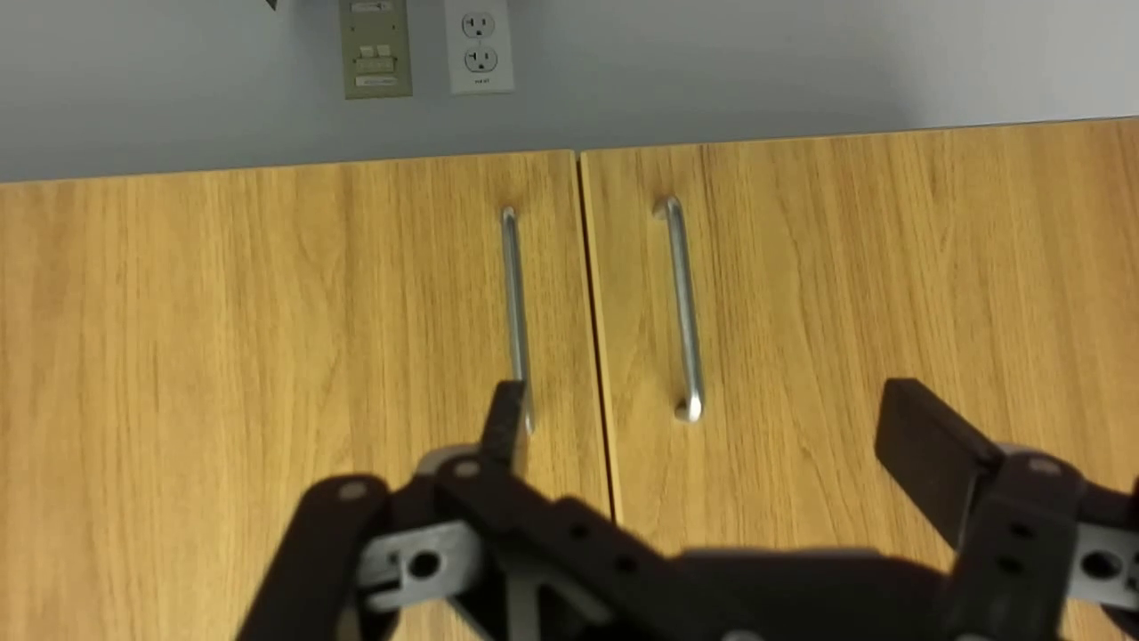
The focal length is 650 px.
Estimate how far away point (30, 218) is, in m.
0.306
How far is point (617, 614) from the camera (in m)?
0.078
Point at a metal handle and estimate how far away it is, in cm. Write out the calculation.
Position in the image: (690, 410)
Endpoints: (668, 197), (692, 422)
Apparent size = √((692 - 668)² + (422 - 197)²) = 226 px
Physical size ≈ 10.5 cm
Depth = focal length · physical size / apparent size = 650 · 10.5 / 226 = 30.2 cm
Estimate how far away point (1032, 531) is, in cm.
9.1
